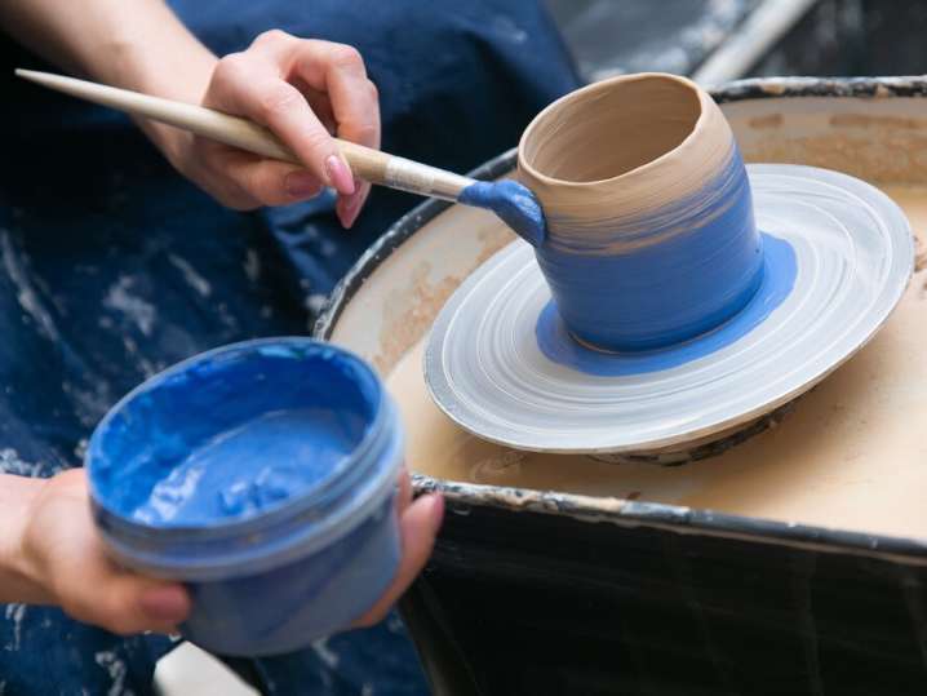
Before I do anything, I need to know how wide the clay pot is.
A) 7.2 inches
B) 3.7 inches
B) 3.7 inches
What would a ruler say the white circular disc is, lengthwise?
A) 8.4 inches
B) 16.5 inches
A) 8.4 inches
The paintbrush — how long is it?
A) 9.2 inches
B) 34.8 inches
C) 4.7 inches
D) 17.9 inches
A) 9.2 inches
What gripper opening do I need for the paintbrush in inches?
0.7 inches.
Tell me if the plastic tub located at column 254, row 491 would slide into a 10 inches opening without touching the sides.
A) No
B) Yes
B) Yes
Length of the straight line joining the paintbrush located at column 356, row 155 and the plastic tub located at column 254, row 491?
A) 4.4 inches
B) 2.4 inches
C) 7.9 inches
C) 7.9 inches
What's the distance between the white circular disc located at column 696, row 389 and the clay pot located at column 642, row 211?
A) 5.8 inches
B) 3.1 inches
B) 3.1 inches
